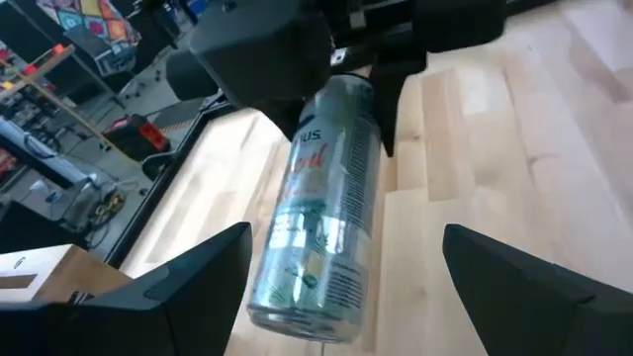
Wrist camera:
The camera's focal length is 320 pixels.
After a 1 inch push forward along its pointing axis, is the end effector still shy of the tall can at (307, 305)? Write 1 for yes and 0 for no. 0
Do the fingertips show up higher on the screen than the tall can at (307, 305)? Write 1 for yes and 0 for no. 1
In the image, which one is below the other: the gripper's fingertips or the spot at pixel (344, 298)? the spot at pixel (344, 298)
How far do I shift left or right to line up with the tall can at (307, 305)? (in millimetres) 15 millimetres left
